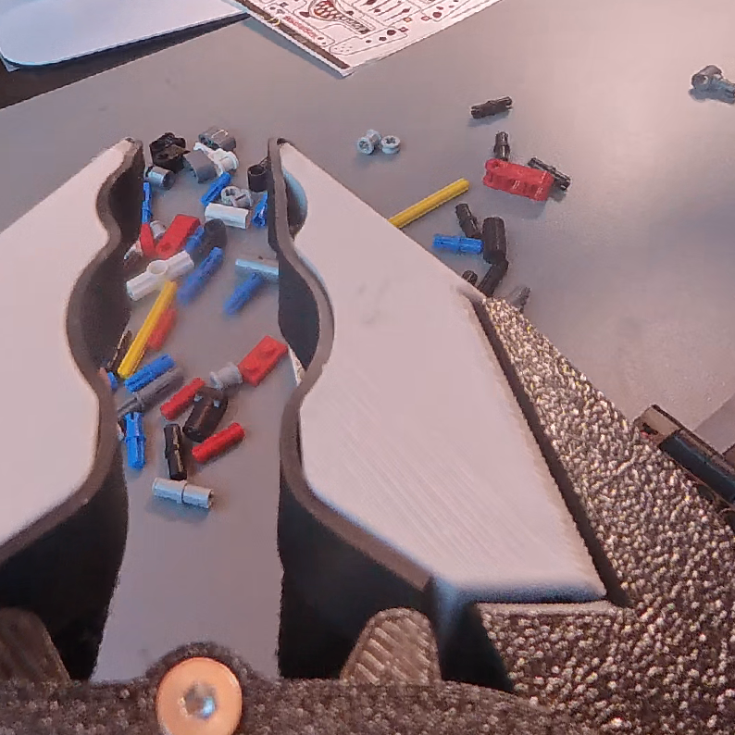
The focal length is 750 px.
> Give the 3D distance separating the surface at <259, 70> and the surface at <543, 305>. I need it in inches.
Approximately 7.0 inches.
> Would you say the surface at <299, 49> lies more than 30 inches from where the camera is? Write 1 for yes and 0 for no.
0
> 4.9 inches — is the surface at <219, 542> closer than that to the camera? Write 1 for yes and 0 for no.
0
